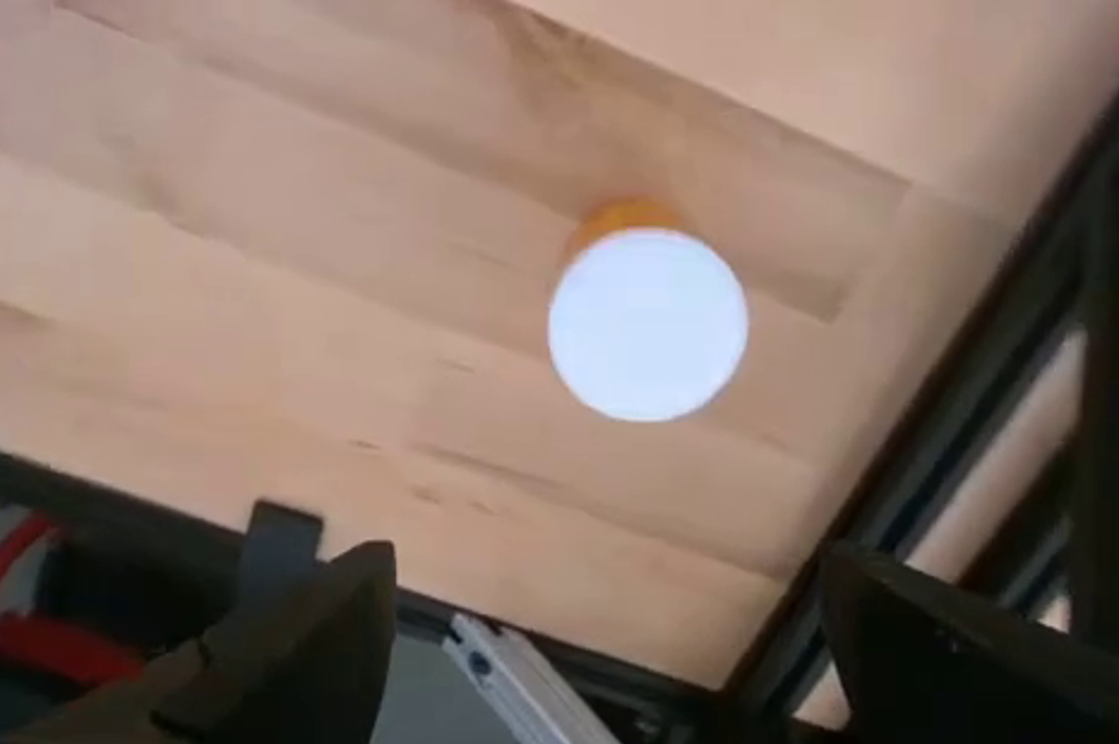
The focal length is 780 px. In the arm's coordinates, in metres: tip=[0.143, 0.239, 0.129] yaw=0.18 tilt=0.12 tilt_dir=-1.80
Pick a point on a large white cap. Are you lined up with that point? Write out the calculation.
Large white cap: pixel (649, 308)
Spot straight below the gripper: (609, 368)
Offset right in the picture ≈ 0.009 m
Offset up in the picture ≈ 0.014 m
Picture right, in the arm's axes = (cos(yaw), sin(yaw)) = (cos(0.18), sin(0.18)) = (0.984, 0.179)
Picture up, in the arm's axes = (-sin(yaw), cos(yaw)) = (-0.179, 0.984)
Move = offset right × picture right + offset up × picture up = 0.009 × (0.984, 0.179) + 0.014 × (-0.179, 0.984) = (0.006, 0.015) m
New position = tip + move = (0.143, 0.239) + (0.006, 0.015) = (0.149, 0.254) m
Length of the move = √(0.006² + 0.015²) = 0.016 m
Lined up (within 0.02 m)? 0.016 < 0.02, so yes
